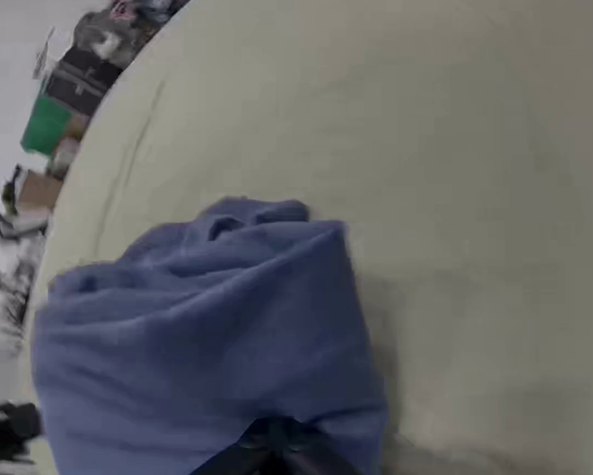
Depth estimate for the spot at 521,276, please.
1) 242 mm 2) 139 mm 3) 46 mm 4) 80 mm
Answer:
4)
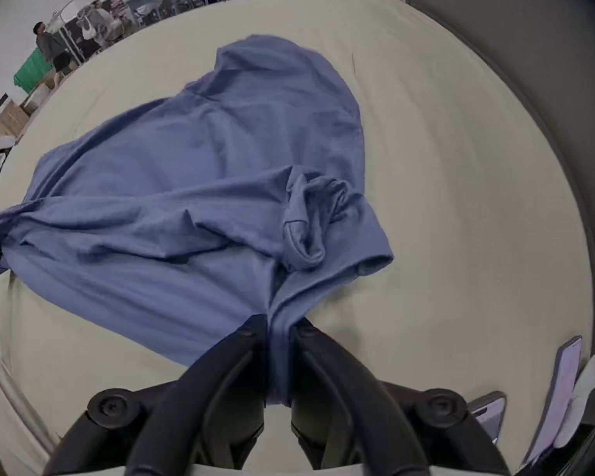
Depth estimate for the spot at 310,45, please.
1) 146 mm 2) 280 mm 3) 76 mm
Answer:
2)
